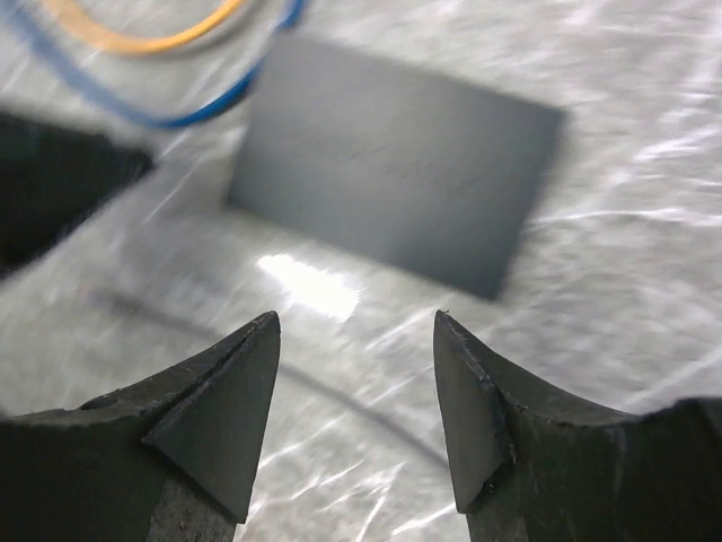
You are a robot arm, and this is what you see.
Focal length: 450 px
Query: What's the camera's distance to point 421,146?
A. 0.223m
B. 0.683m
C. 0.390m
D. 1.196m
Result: A
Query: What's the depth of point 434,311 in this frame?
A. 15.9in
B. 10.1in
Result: B
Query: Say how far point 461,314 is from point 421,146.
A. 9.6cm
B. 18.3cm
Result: A
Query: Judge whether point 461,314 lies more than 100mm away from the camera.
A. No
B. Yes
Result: B
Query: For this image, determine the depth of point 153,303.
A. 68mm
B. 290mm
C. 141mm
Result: B
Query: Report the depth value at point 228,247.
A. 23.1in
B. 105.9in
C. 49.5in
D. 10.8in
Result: D
